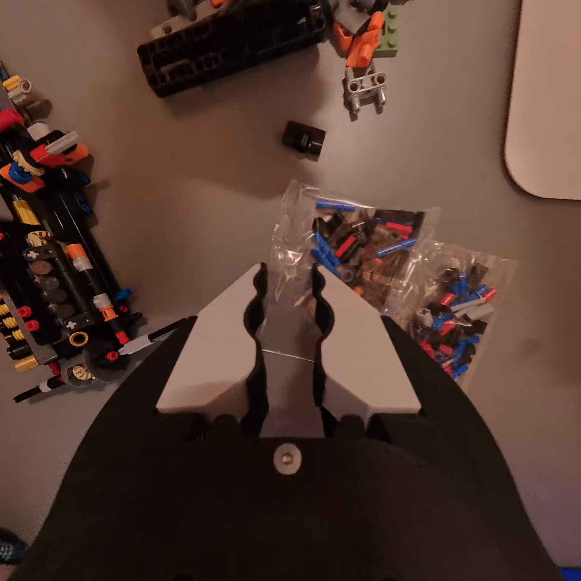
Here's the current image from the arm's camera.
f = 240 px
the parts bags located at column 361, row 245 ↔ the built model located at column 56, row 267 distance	17cm.
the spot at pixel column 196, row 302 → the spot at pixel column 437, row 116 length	19cm.
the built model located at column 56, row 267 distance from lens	13cm.
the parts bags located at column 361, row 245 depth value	15cm.
